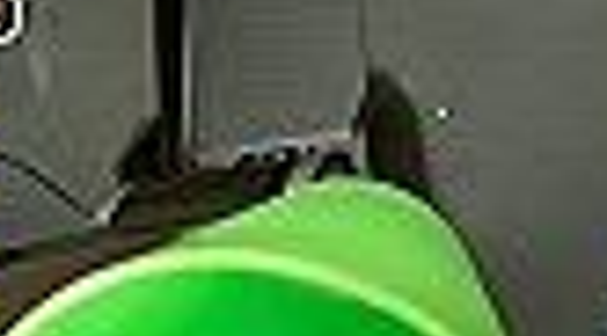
Query: What is the depth separation between point column 391, row 266 and point column 486, row 135, the farther of the two?
A) 1376 mm B) 642 mm C) 299 mm D) 140 mm
Result: C
Query: What is the depth separation between point column 347, row 40 and point column 69, row 69, the farther of the two?
A) 224 mm B) 429 mm C) 117 mm D) 821 mm
Result: C
Query: What is the depth separation between point column 493, row 3 and point column 244, row 113, the farther of the two?
A) 588 mm B) 155 mm C) 302 mm D) 80 mm
Result: B
Query: What's the camera's distance to point column 544, row 186?
A) 400 mm B) 281 mm
Result: A
